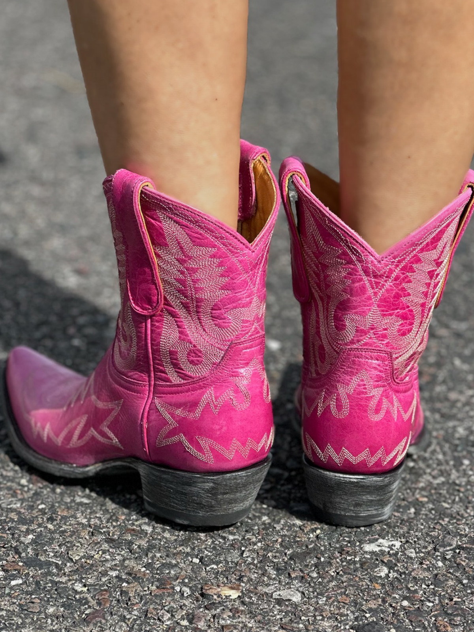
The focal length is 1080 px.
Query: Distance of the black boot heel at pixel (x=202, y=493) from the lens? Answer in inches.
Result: approximately 26.1 in
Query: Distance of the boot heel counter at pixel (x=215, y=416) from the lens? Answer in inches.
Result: approximately 25.6 in
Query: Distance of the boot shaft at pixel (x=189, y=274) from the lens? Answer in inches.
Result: approximately 24.8 in
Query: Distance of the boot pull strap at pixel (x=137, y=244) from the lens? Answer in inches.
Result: approximately 24.8 in
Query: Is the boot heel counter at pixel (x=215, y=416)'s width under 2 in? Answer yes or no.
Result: no
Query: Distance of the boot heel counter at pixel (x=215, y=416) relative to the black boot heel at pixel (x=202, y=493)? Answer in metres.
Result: approximately 0.050 m
